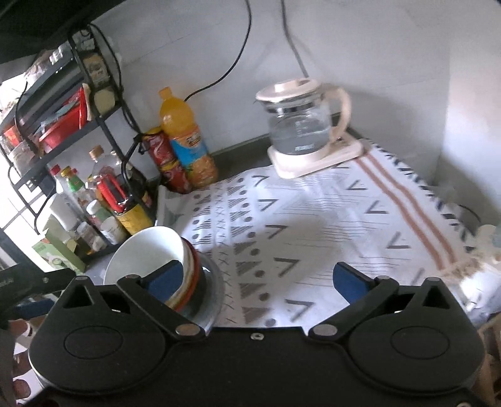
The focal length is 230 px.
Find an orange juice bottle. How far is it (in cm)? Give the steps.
Pixel: (178, 123)
Endpoints: (170, 143), (200, 130)
Span in the image = √((200 - 170)² + (143 - 130)²) = 33 px
True span ≈ 7.8 cm
Distance = focal length · true span / span in the image = 230 · 7.8 / 33 = 54.4 cm
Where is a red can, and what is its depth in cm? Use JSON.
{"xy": [160, 150], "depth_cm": 55.8}
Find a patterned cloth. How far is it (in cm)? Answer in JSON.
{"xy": [275, 235], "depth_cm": 43.6}
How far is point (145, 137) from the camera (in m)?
0.533
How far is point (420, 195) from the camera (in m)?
0.385
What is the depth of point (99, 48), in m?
0.375
